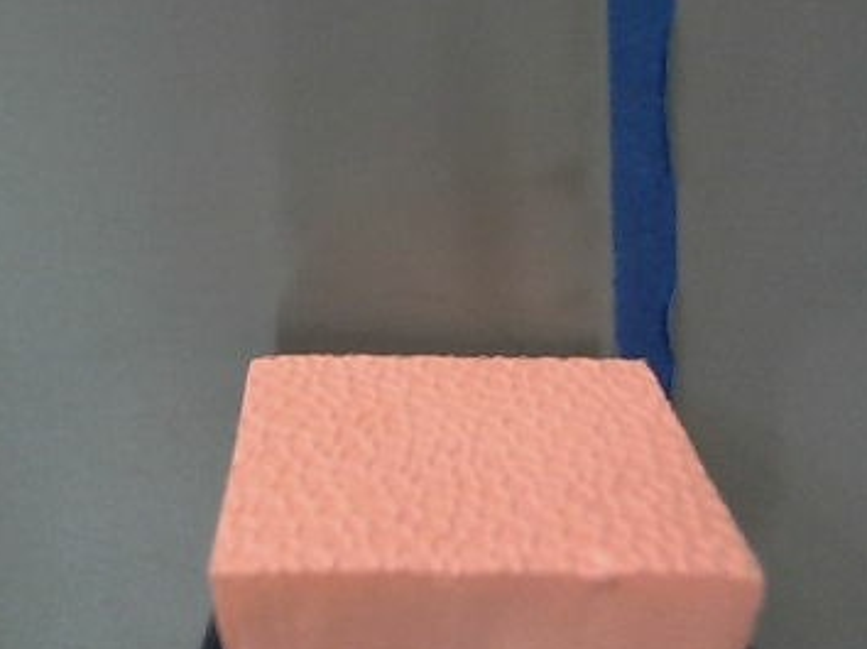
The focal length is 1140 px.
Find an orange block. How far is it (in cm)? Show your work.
Pixel: (488, 584)
Edge pixels: (214, 586), (760, 586)
Apparent span = 760 − 214 = 546 px
Actual span ≈ 5.7 cm
Distance from the camera = focal length × actual span ÷ apparent span = 1140 × 5.7 ÷ 546 = 11.9 cm
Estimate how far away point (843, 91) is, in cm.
16.7
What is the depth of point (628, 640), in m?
0.120
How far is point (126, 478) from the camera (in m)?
0.184
